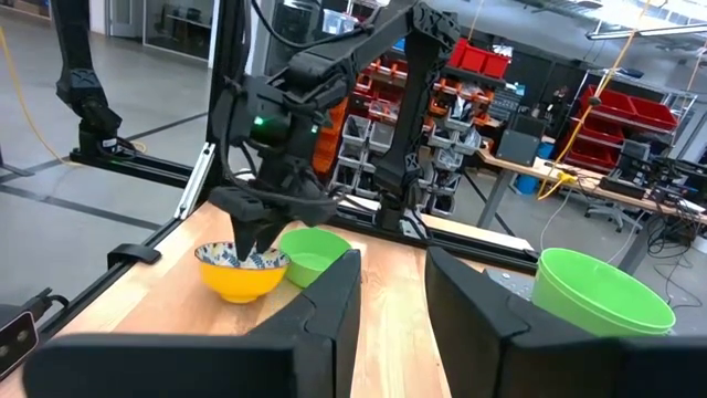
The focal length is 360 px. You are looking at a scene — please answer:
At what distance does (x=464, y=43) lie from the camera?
2177 mm

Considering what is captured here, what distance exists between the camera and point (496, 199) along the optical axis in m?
2.81

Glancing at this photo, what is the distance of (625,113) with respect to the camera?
438.6 cm

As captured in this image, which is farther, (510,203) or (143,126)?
(510,203)

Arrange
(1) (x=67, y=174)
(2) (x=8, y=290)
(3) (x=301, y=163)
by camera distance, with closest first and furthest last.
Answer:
(3) (x=301, y=163)
(2) (x=8, y=290)
(1) (x=67, y=174)

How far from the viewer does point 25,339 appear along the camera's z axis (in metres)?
0.34

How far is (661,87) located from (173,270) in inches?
242.26

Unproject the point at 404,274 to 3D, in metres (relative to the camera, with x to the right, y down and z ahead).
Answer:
(0.090, 0.128, 0.644)

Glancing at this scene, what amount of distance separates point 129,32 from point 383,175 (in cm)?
660.8

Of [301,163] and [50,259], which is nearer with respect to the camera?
[301,163]

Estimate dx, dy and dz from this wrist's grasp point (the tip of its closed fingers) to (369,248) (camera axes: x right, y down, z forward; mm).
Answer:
(17, 69, 591)

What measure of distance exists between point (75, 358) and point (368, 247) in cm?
67.5

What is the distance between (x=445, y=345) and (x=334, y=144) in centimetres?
270.4

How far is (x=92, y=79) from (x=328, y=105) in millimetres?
539

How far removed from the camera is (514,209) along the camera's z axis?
4132 millimetres

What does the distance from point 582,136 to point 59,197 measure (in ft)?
17.71

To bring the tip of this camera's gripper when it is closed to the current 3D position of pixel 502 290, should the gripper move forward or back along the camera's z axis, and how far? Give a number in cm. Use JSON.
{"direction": "back", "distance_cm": 3.3}

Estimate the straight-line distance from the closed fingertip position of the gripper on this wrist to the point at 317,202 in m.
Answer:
0.34

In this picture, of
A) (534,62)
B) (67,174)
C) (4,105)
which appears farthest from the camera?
(534,62)

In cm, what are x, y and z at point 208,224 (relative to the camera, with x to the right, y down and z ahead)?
(-26.5, 3.8, 63.8)

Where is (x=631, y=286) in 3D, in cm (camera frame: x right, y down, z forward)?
(30.1, 9.1, 38.4)

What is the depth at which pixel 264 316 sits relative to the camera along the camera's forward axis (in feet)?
1.54

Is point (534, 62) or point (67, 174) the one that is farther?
point (534, 62)

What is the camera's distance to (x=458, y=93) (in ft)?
7.39

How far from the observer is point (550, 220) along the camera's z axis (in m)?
4.00

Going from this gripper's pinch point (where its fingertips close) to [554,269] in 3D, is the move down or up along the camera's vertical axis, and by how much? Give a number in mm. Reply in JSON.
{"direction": "down", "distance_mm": 52}

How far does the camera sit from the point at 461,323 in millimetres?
77
